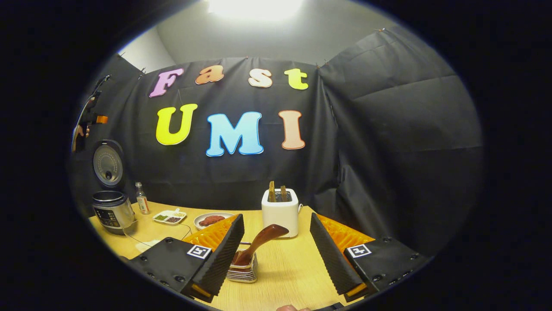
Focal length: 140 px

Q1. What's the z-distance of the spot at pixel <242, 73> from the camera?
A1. ~865 mm.

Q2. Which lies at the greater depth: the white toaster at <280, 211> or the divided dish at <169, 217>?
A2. The divided dish.

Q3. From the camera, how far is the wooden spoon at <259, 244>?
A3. ~189 mm.

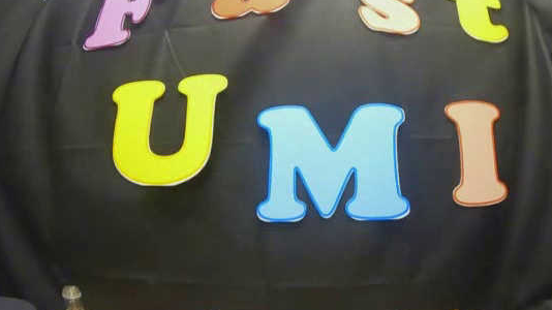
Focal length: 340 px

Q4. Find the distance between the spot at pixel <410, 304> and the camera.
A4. ~686 mm.

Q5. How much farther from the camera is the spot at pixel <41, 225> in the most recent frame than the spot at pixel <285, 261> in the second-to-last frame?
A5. 492 mm.

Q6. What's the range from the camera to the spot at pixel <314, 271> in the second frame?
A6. ~724 mm.

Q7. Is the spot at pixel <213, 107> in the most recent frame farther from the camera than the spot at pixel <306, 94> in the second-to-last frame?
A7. No.

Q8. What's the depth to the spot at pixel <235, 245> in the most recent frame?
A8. ~752 mm.

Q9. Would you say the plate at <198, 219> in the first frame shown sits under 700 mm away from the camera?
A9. Yes.

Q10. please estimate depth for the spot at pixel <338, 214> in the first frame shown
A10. ~762 mm.

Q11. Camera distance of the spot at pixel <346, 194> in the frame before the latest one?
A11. ~726 mm.

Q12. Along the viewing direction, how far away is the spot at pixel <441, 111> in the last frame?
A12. ~779 mm.

